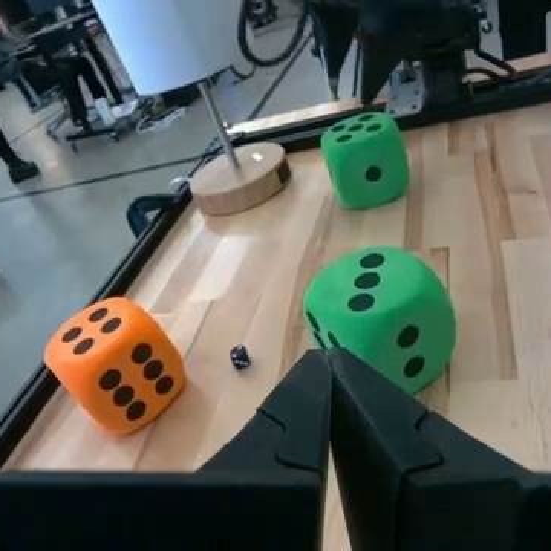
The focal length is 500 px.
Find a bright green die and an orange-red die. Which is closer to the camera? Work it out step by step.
Bright green die: at (378, 311), depth ≈ 30.1 cm
Orange-red die: at (114, 360), depth ≈ 36.3 cm
Depths: 30.1 < 36.3
Answer: bright green die
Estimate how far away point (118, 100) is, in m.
4.744
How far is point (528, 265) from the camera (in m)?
0.404
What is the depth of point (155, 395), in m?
0.393
